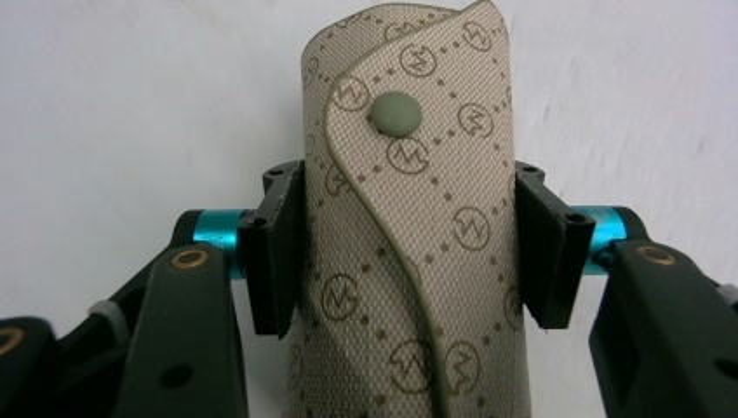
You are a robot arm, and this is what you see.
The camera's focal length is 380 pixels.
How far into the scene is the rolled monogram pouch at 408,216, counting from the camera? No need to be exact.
0.07 m

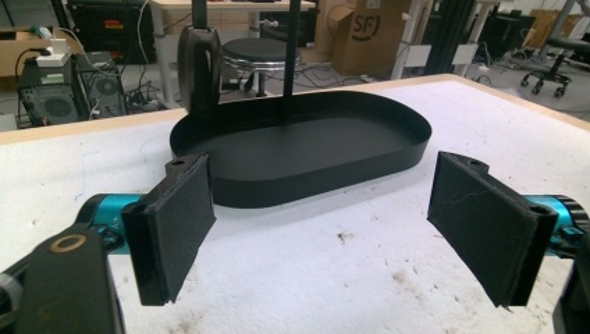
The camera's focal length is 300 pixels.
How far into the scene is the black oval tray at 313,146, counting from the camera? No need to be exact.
0.35 m

